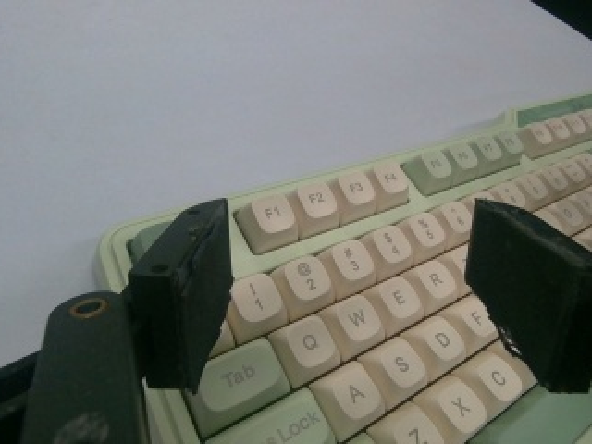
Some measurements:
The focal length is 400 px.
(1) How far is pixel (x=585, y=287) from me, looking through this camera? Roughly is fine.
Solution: approximately 6 centimetres
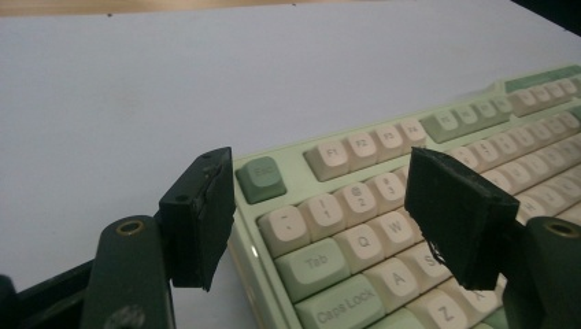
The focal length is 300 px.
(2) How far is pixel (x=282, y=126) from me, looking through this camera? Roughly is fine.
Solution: approximately 22 centimetres
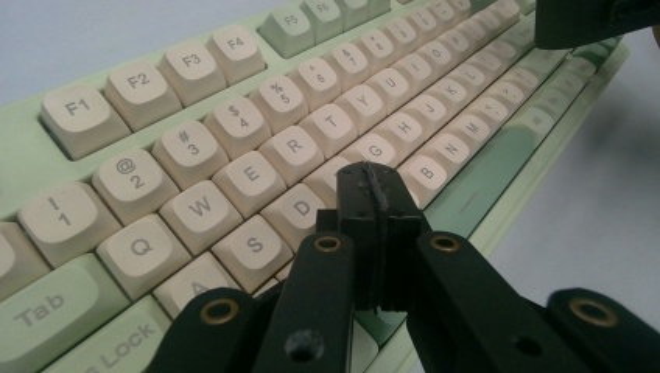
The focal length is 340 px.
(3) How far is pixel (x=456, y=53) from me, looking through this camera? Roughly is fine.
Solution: approximately 17 centimetres
